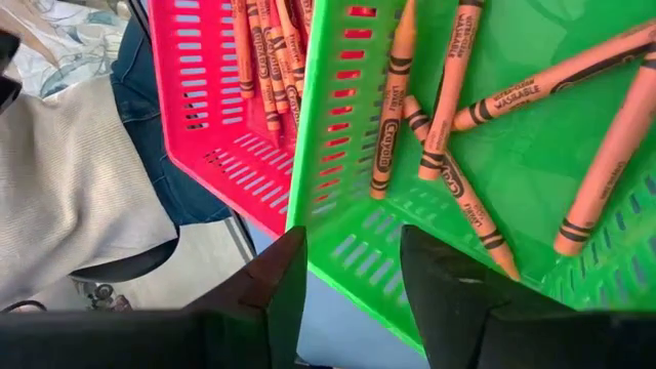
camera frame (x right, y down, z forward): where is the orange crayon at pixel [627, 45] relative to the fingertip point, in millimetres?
(75, -58, -15)
